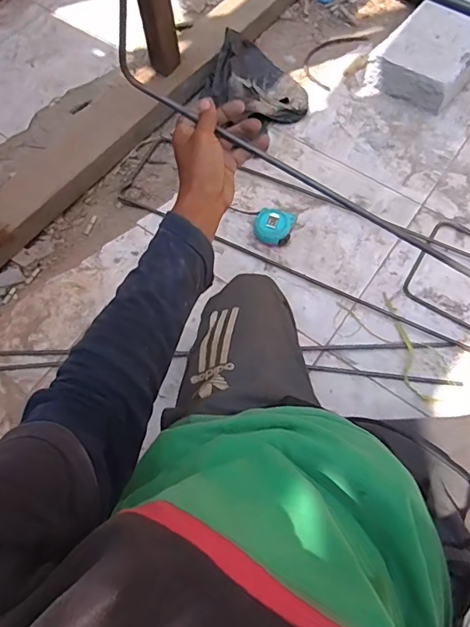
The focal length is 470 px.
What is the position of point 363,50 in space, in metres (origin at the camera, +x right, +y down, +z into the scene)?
(0.344, -0.706, 1.195)

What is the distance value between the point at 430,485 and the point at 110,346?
0.400 meters

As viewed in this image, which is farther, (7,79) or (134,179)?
(7,79)

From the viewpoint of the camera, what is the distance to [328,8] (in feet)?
4.176

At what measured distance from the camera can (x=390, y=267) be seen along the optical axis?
0.950 metres

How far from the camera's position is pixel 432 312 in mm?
915

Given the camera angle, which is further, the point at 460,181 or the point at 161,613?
the point at 460,181

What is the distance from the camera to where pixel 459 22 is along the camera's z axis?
41.26 inches

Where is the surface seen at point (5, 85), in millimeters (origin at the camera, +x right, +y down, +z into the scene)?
(-618, -617, 1227)

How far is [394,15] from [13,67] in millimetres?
1073

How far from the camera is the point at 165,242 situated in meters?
0.452

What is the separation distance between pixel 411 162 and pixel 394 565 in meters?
0.884

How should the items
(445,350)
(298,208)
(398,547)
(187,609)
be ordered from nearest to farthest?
(187,609), (398,547), (445,350), (298,208)

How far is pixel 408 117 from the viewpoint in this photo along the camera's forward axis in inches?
43.69

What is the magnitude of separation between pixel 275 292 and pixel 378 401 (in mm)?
272

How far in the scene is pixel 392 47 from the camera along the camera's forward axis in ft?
3.464

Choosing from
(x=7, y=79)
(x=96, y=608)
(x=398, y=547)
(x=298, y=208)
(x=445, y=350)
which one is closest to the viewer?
(x=96, y=608)

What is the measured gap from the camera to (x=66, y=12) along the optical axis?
134.4 cm

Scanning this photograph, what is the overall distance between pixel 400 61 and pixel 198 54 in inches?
19.42

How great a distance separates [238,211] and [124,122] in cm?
39.6

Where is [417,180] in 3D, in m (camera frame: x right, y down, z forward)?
(0.417, -0.306, 1.036)

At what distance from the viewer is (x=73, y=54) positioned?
4.159 ft

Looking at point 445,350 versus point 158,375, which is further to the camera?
point 445,350
